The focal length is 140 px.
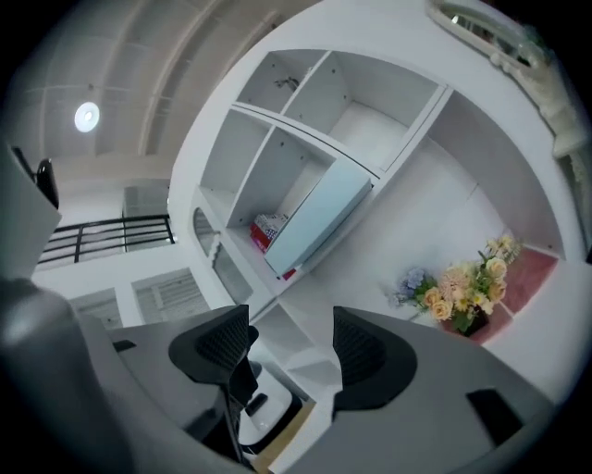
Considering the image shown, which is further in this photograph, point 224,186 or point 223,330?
point 224,186

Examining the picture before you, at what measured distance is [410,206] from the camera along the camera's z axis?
0.388 metres

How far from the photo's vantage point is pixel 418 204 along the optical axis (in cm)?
37.2

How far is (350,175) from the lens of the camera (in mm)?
182

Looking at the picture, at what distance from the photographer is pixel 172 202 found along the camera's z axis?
1.740 metres

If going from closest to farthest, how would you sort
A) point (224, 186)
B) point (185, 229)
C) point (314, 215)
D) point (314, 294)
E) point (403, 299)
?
1. point (314, 215)
2. point (403, 299)
3. point (314, 294)
4. point (224, 186)
5. point (185, 229)

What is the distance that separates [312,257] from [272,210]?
14.99 inches

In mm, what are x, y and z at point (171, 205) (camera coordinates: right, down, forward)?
(-1997, -527, 1788)

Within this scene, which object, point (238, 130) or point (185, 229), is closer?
point (238, 130)

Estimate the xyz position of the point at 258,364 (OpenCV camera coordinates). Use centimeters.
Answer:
(-25.6, 87.9, 75.5)

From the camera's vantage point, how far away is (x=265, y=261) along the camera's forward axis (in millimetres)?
494

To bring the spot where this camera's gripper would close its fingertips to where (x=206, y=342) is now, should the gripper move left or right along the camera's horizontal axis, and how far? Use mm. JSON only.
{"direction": "left", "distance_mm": 34}

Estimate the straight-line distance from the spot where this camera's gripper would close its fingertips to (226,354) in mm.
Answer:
57

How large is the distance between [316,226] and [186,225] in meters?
1.805

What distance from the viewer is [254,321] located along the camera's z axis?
511 millimetres

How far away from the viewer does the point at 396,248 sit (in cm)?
43.0

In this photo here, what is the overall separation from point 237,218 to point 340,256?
43.6 cm

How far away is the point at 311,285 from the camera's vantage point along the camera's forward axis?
1.776 ft

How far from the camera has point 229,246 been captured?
1.594ft

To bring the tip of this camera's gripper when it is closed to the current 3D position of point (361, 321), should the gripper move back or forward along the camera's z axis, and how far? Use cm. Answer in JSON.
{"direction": "back", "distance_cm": 4.3}

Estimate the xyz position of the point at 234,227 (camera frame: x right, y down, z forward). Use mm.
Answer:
(-246, -42, 536)

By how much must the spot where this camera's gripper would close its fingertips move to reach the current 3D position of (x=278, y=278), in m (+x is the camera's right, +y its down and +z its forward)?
(-0.051, 0.088, 0.366)

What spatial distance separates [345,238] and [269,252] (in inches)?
13.57

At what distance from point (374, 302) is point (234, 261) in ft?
1.857

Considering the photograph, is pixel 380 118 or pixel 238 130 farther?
pixel 238 130

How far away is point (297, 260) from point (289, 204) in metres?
0.409

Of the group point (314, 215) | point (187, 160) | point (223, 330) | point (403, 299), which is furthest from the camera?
point (187, 160)
